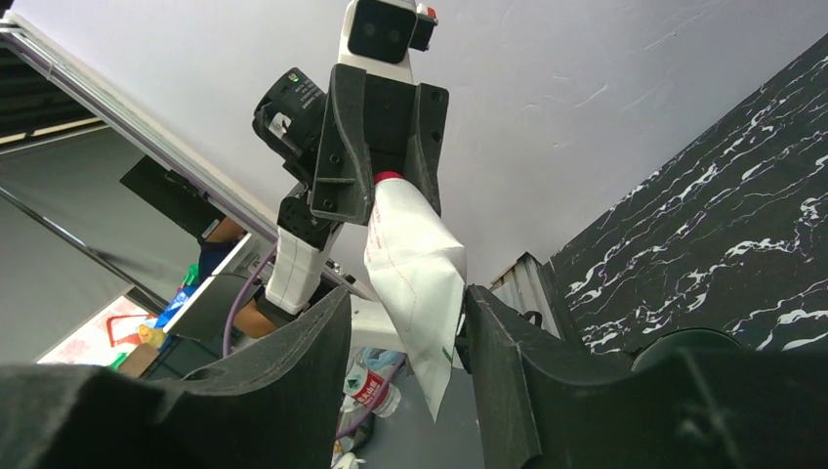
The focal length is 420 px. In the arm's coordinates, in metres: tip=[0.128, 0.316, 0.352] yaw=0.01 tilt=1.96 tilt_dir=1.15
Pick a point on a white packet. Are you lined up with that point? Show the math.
White packet: at (415, 254)
Going straight down, the gripper lands at: (392, 288)
Error right in the image ≈ 0.015 m
Error up in the image ≈ -0.003 m
Image right, in the arm's axes = (cos(yaw), sin(yaw)) = (cos(0.01), sin(0.01)) = (1.000, 0.010)
Image up, in the arm's axes = (-sin(yaw), cos(yaw)) = (-0.010, 1.000)
Move = error right × image right + error up × image up = 0.015 × (1.000, 0.010) + (-0.003) × (-0.010, 1.000) = (0.015, -0.003) m
Goal = tip + move = (0.128, 0.316) + (0.015, -0.003) = (0.143, 0.313) m
Distance to move = √(0.015² + (-0.003)²) = 0.015 m
Lined up (within 0.02 m)? 0.015 < 0.02, so yes
